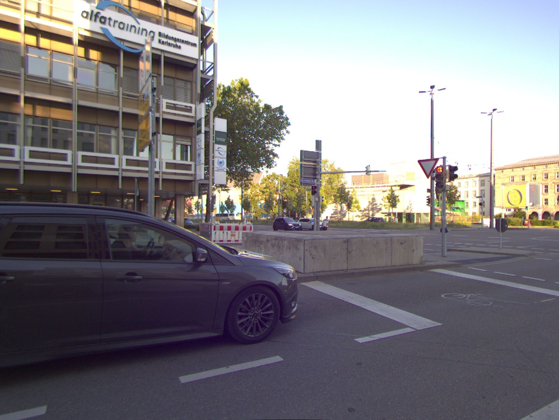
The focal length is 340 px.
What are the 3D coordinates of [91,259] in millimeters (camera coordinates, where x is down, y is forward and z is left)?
(421, 3133, 1678)

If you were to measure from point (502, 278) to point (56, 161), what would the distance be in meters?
23.8

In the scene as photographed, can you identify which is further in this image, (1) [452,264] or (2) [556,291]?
(1) [452,264]

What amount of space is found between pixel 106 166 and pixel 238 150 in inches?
551

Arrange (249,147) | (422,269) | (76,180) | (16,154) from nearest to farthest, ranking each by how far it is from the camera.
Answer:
(422,269), (16,154), (76,180), (249,147)

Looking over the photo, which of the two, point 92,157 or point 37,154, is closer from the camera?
point 37,154

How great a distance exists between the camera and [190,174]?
25.0 m

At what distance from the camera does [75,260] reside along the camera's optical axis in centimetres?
310

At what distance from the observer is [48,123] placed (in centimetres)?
2149

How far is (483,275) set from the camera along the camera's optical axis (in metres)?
7.90

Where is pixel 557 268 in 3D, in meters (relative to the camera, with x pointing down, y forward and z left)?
(1.51, 9.05, -7.53)

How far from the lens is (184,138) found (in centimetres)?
2594

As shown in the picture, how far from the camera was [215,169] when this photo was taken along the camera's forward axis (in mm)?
27789

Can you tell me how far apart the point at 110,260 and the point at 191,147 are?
923 inches

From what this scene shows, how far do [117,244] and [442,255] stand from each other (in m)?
10.8

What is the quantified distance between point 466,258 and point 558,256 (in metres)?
3.95

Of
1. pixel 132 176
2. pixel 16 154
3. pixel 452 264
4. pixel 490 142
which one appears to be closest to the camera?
pixel 452 264

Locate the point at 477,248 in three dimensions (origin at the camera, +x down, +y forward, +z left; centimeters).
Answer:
(153, 1386, -813)

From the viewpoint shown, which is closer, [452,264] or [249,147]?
[452,264]

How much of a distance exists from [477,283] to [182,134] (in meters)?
23.0

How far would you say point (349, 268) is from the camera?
7.94 m

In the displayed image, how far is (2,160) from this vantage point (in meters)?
19.6

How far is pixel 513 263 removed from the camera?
32.7 ft
